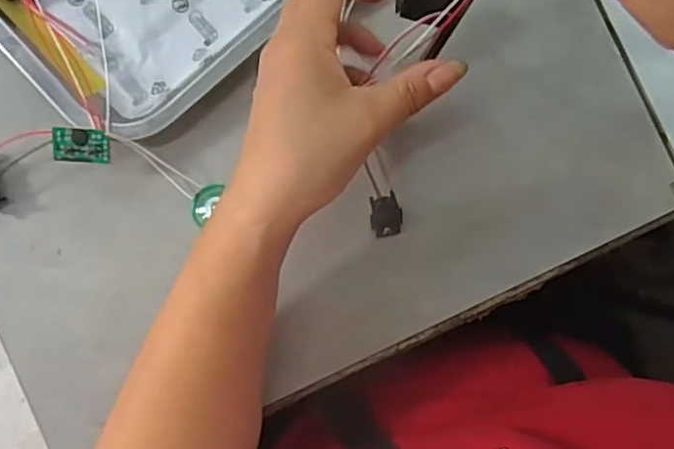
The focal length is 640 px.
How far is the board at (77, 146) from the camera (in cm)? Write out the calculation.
Endpoints: (51, 143), (110, 148)
Physical size ≈ 3.1 cm
Size in pixels = √((110 − 51)² + (148 − 143)²) = 59 px
Depth = focal length × physical size / size in pixels = 640 × 3.1 / 59 = 33.6 cm
